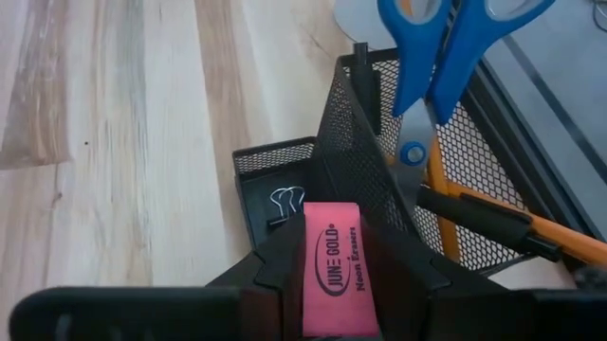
The gripper-frame move from the fingertips to the organizer @ (378, 180) is 18 millimetres right, 10 millimetres up and 16 millimetres forward.
Moving straight along its axis, the tool tip reaches the level of the black clip @ (285, 201) after 90 millimetres.
Centering the tool tip on the black clip @ (285, 201) calls for a sideways translation of 24 millimetres left.
The up/down offset of the pink eraser @ (331, 270) from the tool axis, in the end effector's frame, is 3 millimetres down.
The arm's lateral step to align the jaws with the orange pencil @ (560, 242) is 74 millimetres right.
Measured at the fingertips, my distance to the black pen @ (488, 223) is 60 millimetres.
